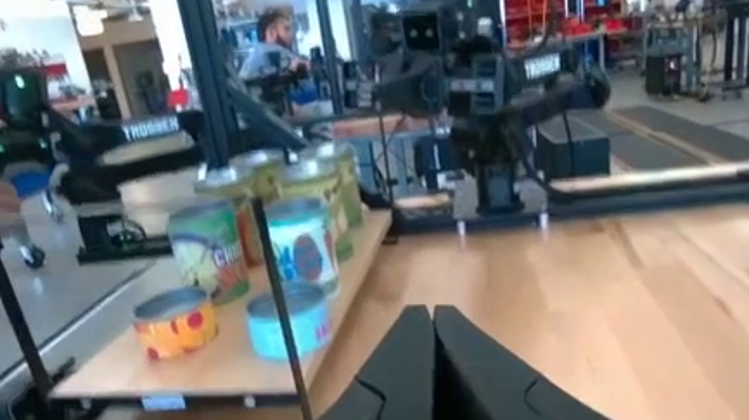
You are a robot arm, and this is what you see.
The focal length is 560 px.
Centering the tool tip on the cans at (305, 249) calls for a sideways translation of 7.8cm to the left.
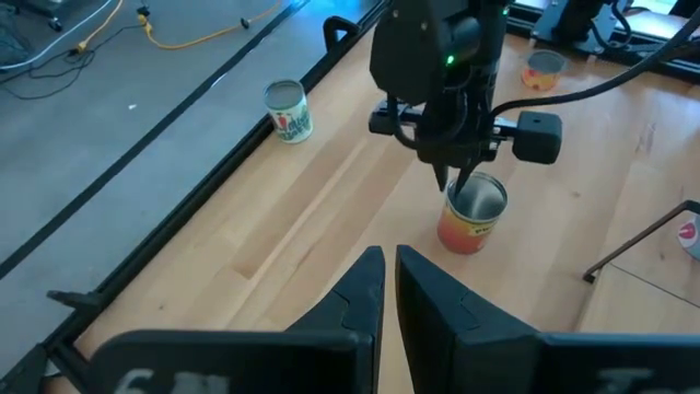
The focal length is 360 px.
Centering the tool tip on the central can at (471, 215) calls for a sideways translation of 12.3cm to the right.
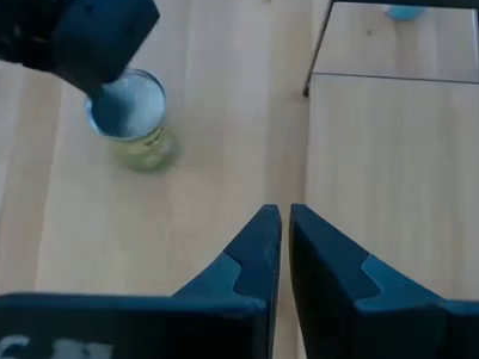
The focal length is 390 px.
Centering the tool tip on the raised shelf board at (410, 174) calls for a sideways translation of 14.2cm to the right.
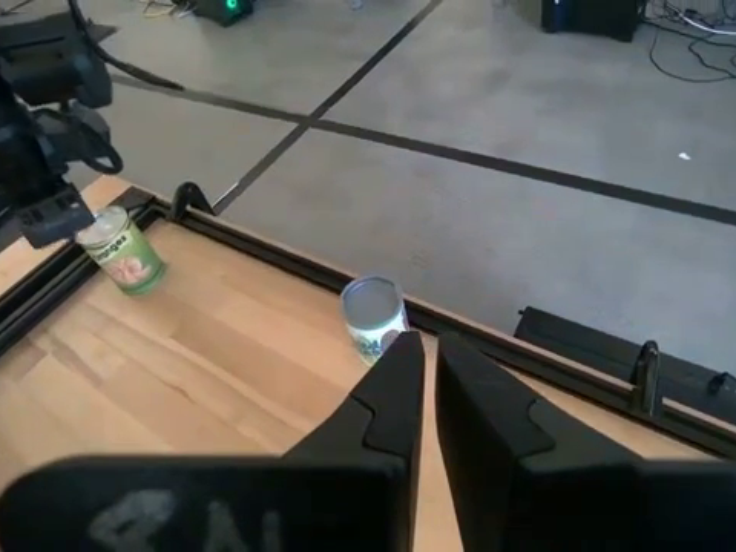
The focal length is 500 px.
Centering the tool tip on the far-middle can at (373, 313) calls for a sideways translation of 2.3cm to the left.
